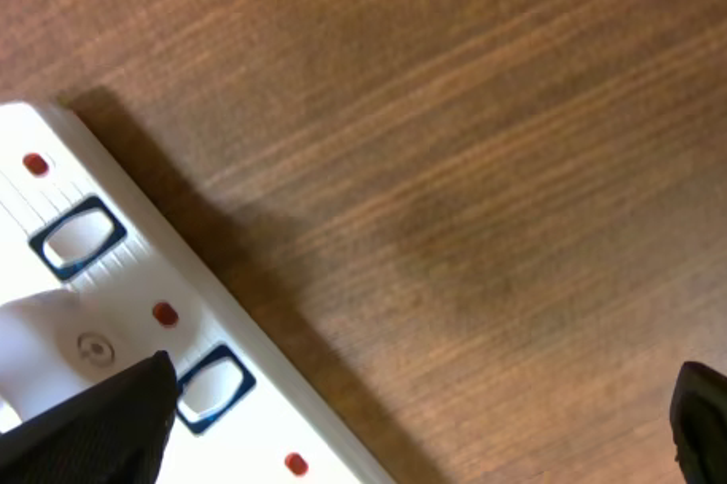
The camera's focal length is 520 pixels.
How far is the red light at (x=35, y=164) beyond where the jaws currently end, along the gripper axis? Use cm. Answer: About 5.5 cm.
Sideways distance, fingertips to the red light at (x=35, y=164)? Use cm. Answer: 10.4 cm left.
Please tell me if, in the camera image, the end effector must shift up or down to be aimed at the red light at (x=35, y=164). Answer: Up.
